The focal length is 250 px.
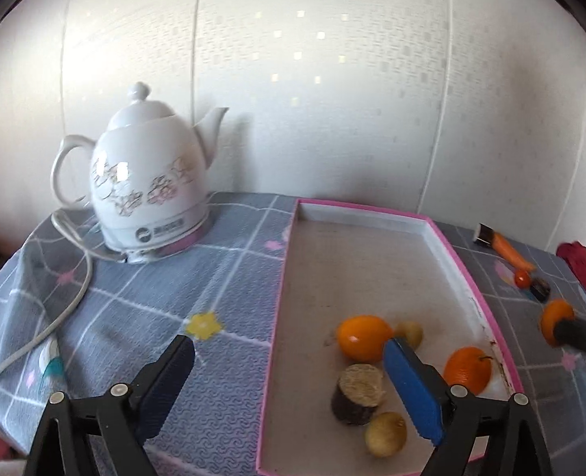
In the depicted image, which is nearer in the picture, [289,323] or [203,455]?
[203,455]

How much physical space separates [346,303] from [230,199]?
0.253m

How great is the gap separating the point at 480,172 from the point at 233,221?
0.413 metres

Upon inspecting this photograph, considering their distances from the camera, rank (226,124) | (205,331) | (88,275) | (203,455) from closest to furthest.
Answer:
(203,455), (205,331), (88,275), (226,124)

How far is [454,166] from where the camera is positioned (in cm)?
34.0

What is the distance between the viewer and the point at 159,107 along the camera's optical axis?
221 mm

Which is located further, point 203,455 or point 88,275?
point 88,275

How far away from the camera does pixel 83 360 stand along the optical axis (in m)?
0.126

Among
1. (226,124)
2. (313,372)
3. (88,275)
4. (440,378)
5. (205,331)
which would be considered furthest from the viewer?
(226,124)

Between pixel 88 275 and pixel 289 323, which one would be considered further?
pixel 88 275

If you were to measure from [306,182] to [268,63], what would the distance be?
20.3 centimetres

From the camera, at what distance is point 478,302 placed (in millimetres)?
181

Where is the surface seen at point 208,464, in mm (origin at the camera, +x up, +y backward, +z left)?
(-124, -89, 47)

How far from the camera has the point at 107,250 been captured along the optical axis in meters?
0.241

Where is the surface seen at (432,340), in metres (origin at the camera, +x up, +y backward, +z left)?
(-0.083, -0.173, -0.120)

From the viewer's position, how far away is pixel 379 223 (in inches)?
12.77

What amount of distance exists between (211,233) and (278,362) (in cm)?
18.9

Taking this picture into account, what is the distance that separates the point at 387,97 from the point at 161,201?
0.331m

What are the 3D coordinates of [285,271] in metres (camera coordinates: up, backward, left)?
(-0.028, -0.203, 0.006)

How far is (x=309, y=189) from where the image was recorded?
1.325 ft

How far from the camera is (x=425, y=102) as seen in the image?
0.299 m

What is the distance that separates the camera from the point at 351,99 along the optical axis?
320 mm

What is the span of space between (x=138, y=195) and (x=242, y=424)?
0.216 meters
